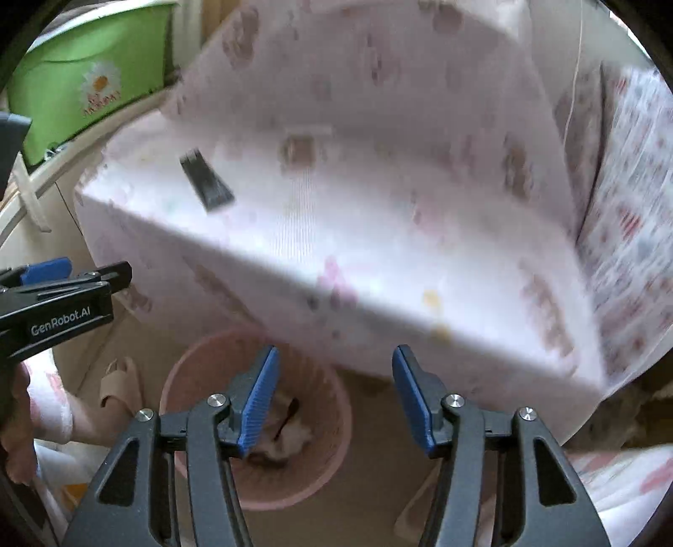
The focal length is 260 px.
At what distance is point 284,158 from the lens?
0.709 ft

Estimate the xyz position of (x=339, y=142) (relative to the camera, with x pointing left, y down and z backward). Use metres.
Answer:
(-0.004, -0.152, -0.251)

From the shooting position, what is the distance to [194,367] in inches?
12.17

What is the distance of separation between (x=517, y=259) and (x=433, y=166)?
0.137 meters

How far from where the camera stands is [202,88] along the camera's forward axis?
237 mm

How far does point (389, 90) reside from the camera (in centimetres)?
21.9

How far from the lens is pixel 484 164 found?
0.828 ft

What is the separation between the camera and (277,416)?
17.77 inches

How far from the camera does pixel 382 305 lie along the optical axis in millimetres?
133

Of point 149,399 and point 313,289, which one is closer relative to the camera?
point 313,289

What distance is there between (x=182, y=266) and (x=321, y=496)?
46.7cm

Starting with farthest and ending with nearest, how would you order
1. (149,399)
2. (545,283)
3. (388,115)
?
1. (149,399)
2. (388,115)
3. (545,283)

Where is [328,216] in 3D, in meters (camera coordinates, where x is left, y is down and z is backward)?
(0.005, -0.045, -0.171)

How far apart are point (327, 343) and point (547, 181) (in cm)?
33.2

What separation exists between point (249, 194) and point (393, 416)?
1.597 ft

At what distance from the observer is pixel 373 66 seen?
0.664ft

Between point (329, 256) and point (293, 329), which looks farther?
point (293, 329)
